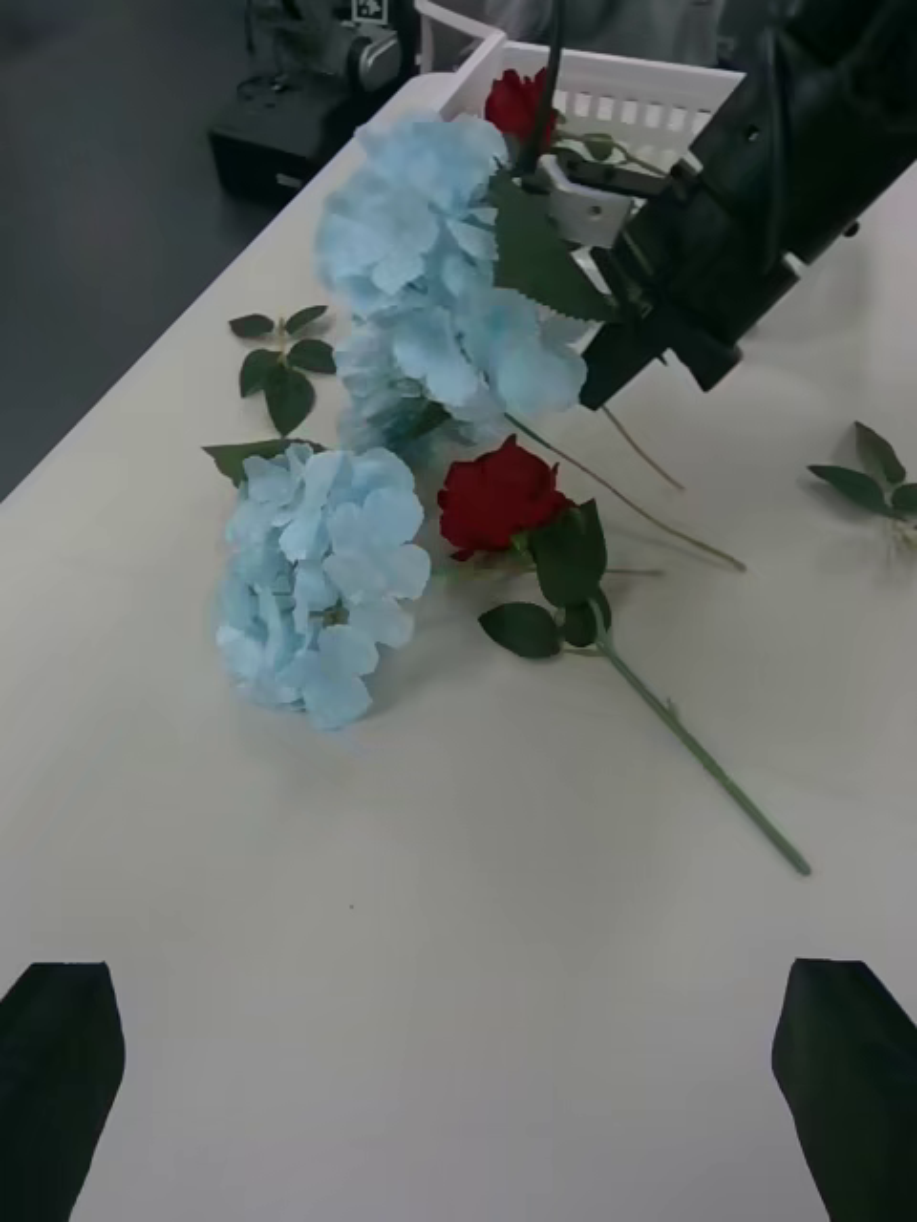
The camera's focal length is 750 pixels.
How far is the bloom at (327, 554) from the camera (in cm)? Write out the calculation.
True size ~ 15.0 cm
Edge pixels: (310, 715), (339, 451)
Size in pixels = sqrt((339 - 310)**2 + (715 - 451)**2) = 266 px
Depth = focal length * true size / size in pixels = 750 * 15.0 / 266 = 42.3 cm
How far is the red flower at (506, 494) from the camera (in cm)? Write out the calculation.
True size ~ 8.3 cm
Edge pixels: (440, 525), (556, 471)
Size in pixels = sqrt((556 - 440)**2 + (525 - 471)**2) = 128 px
Depth = focal length * true size / size in pixels = 750 * 8.3 / 128 = 48.6 cm
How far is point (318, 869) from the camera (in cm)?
39.5
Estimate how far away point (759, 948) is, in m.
0.374
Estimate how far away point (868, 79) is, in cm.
30.1
